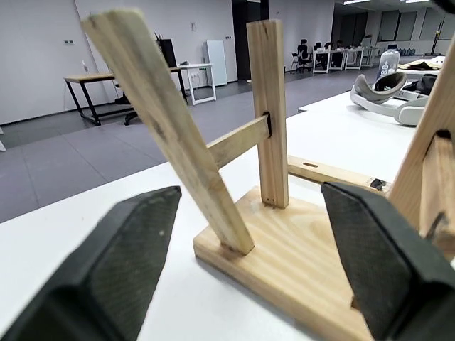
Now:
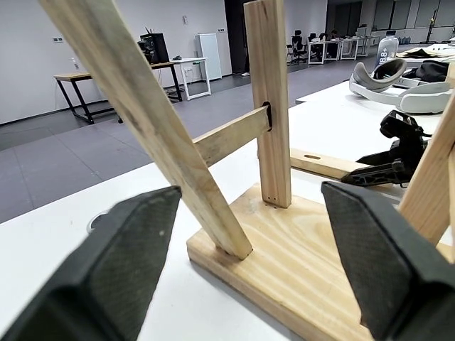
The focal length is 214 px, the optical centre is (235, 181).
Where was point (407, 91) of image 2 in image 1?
[406, 103]
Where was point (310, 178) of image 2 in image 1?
[309, 185]
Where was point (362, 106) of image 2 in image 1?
[362, 116]
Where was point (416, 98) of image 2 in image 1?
[414, 111]
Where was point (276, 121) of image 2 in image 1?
[275, 129]
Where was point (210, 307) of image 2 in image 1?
[213, 298]
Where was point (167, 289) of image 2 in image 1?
[174, 281]
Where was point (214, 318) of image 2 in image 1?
[216, 308]
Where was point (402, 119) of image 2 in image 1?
moved
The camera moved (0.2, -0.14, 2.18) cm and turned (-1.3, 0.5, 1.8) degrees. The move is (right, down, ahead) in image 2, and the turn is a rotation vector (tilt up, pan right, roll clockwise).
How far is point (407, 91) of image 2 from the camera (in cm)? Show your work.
In image 1: (406, 103)
Lens distortion: small
Corrected for the turn = (406, 103) rotated by (1.3, -0.5, -1.8) degrees = (402, 93)
Shift in x = 402 - 407 = -5 px, too small to triangulate
Depth by eye ≈ 53.4 cm
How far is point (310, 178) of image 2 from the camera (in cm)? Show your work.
In image 1: (309, 185)
Lens distortion: small
Corrected for the turn = (309, 185) rotated by (1.3, -0.5, -1.8) degrees = (307, 178)
Shift in x = 307 - 310 = -3 px, too small to triangulate
Depth by eye ≈ 34.7 cm
